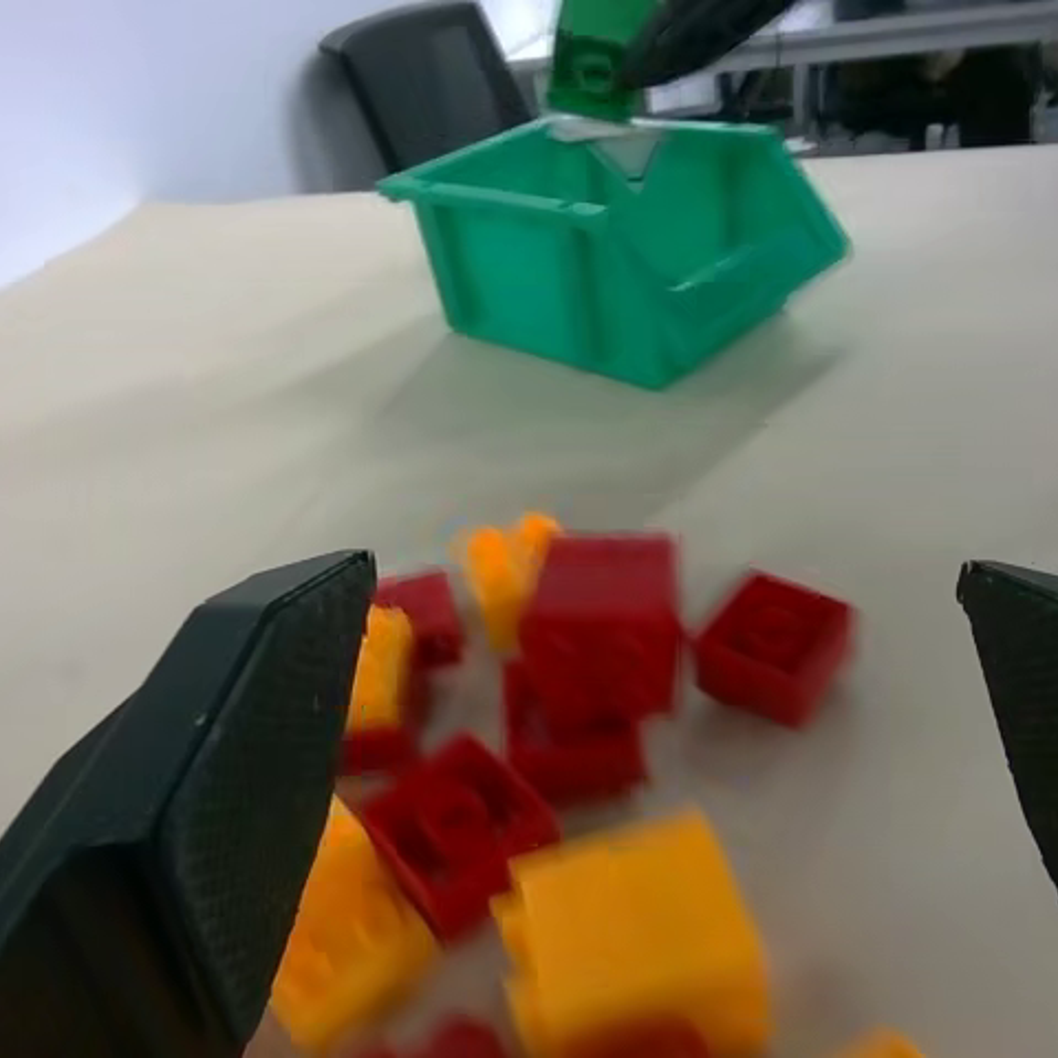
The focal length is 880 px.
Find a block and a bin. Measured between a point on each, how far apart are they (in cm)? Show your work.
Block: at (602, 45), depth ~ 29.2 cm
Bin: at (609, 265), depth ~ 36.1 cm
Difference across the image ~ 5.4 cm
Depth difference = 36.1 - 29.2 = 6.9 cm
Total distance = sqrt(difference across the image**2 + depth difference**2) = sqrt(5.4**2 + 6.9**2) = 8.8 cm
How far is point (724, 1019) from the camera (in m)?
0.152
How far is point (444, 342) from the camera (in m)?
0.470
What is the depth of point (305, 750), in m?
0.079
